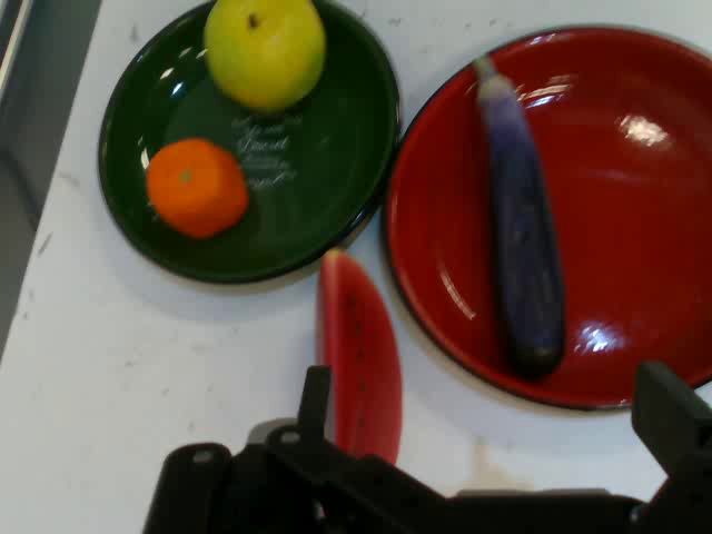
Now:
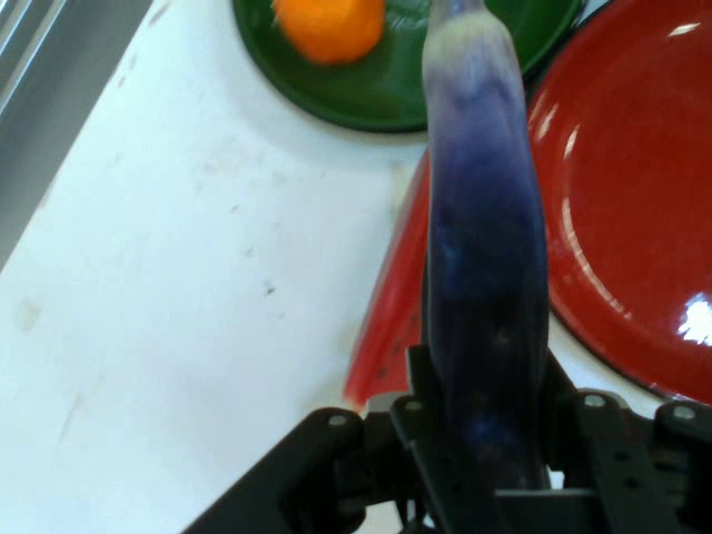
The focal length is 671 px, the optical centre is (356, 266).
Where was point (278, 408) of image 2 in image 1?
out of view
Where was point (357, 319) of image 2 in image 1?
hidden
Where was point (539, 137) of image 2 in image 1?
[404, 236]
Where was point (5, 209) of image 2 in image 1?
out of view
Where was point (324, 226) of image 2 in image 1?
[252, 375]
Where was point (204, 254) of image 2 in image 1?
[148, 443]
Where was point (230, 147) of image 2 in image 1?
[144, 337]
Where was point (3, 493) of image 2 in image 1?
out of view
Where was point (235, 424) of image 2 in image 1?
out of view
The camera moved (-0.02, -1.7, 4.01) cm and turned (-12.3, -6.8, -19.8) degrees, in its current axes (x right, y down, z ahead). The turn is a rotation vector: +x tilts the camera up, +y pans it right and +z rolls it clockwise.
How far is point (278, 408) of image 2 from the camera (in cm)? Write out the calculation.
Same point in image 1: out of view, so can't triangulate
Estimated depth ~ 41.8 cm
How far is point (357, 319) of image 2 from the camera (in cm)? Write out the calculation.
Same point in image 1: hidden, so can't triangulate
Estimated depth ~ 41.5 cm
